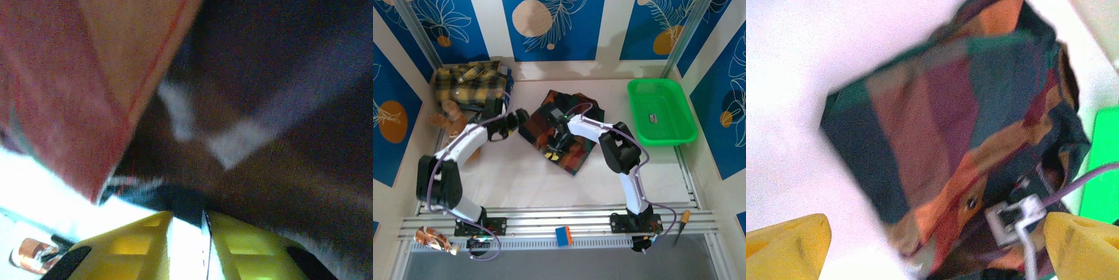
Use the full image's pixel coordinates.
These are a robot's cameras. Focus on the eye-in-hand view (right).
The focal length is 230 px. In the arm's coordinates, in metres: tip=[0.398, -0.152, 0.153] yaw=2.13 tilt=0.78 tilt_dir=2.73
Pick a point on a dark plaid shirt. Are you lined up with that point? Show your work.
Dark plaid shirt: at (938, 122)
Spot straight below the gripper: (839, 177)
Gap right in the image ≈ 0.072 m
Gap up in the image ≈ 0.046 m
Image right, in the arm's axes = (cos(yaw), sin(yaw)) = (cos(2.13), sin(2.13)) = (-0.531, 0.848)
Image up, in the arm's axes = (-sin(yaw), cos(yaw)) = (-0.848, -0.531)
Move = gap right × image right + gap up × image up = 0.072 × (-0.531, 0.848) + 0.046 × (-0.848, -0.531) = (-0.077, 0.037) m
New position = tip + move = (0.398, -0.152) + (-0.077, 0.037) = (0.321, -0.115) m
Distance to move = √((-0.077)² + 0.037²) = 0.085 m
Lined up (within 0.02 m)? 0.085 ≥ 0.02, so no
